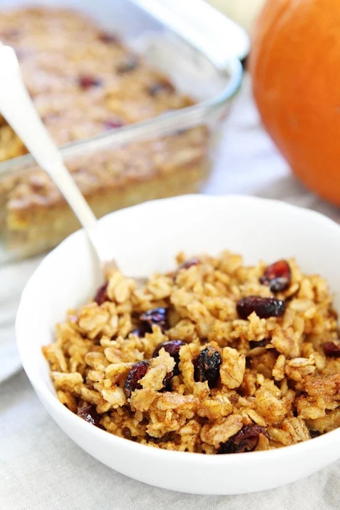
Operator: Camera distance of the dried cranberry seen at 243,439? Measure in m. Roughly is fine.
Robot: The dried cranberry seen at 243,439 appears at a camera distance of 0.32 metres.
